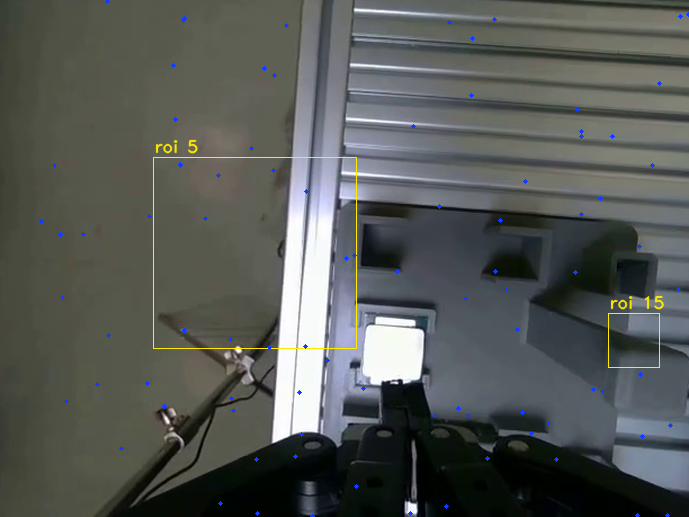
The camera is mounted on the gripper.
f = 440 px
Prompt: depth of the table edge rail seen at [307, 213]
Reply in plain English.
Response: The table edge rail seen at [307, 213] is at a depth of 325 mm.

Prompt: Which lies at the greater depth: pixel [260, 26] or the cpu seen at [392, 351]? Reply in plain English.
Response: In this photo, of pixel [260, 26] and the cpu seen at [392, 351], the more distant one is pixel [260, 26].

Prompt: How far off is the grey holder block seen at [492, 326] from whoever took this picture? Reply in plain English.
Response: The grey holder block seen at [492, 326] is at a depth of 316 mm.

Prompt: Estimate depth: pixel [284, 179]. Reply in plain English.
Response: From the viewpoint of this photo, pixel [284, 179] is 1097 mm away.

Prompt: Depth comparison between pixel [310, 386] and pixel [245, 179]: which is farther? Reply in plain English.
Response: Seen from the camera, of pixel [310, 386] and pixel [245, 179] the further one is pixel [245, 179].

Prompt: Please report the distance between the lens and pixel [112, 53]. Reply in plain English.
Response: Pixel [112, 53] appears at a camera distance of 1104 mm.

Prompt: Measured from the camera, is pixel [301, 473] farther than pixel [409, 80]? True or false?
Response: false

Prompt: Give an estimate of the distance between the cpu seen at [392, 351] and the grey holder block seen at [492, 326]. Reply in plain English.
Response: Measured point to point, the cpu seen at [392, 351] and the grey holder block seen at [492, 326] are 75 mm apart.

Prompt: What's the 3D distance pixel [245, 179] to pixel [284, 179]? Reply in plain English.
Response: A string stretched from pixel [245, 179] to pixel [284, 179] would measure 96 mm.

